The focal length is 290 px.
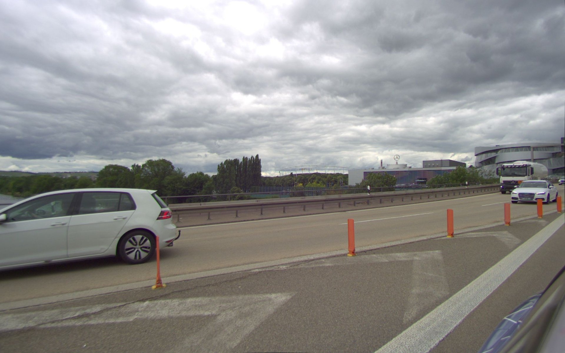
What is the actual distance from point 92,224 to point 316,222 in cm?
762

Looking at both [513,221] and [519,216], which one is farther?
[519,216]

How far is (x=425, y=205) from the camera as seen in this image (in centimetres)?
1773

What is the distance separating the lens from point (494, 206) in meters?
15.8

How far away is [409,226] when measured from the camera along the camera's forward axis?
9159mm

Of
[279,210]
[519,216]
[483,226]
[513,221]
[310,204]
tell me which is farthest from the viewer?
[310,204]

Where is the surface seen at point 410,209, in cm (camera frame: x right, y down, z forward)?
(696, 184, 1542)

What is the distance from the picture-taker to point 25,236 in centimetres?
477

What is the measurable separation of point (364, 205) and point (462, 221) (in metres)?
7.93

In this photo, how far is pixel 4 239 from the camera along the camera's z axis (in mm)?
4634

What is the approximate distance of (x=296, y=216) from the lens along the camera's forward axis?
45.6 feet

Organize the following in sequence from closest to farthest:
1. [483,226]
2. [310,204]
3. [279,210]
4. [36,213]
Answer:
[36,213] < [483,226] < [279,210] < [310,204]

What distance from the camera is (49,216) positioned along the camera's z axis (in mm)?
4983

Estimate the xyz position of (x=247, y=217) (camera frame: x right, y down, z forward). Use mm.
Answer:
(-1431, 1956, 13500)

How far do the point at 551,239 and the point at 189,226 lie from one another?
1107 cm

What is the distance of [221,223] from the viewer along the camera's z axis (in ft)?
40.1

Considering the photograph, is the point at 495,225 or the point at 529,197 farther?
the point at 529,197

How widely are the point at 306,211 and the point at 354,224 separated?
210 inches

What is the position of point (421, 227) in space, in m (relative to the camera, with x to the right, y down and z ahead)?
(4.36, 1.59, 8.91)

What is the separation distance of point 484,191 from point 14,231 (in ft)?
116

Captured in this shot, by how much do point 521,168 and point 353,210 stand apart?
2573 centimetres

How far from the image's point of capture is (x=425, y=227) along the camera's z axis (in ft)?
28.9

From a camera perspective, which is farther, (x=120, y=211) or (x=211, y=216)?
(x=211, y=216)
